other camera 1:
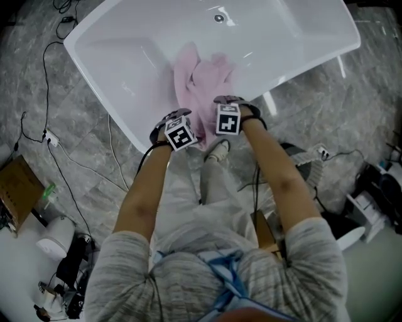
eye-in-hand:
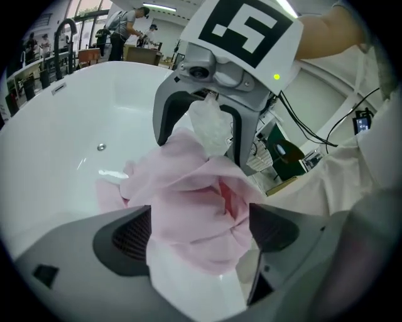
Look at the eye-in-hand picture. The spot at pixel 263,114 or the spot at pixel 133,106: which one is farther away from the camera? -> Of the spot at pixel 263,114 and the spot at pixel 133,106, the one farther from the camera is the spot at pixel 263,114.
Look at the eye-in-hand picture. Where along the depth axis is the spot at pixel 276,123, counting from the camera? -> Relative to the camera, the spot at pixel 276,123 sits at a depth of 1.60m.
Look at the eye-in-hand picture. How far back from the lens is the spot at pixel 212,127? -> The spot at pixel 212,127 is at a depth of 1.51m.
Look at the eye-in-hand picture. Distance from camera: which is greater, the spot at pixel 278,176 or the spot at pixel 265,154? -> Of the spot at pixel 278,176 and the spot at pixel 265,154, the one with the larger depth is the spot at pixel 278,176.
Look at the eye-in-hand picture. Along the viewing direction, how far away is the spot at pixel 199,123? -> The estimated depth of the spot at pixel 199,123 from the camera is 1.41m.
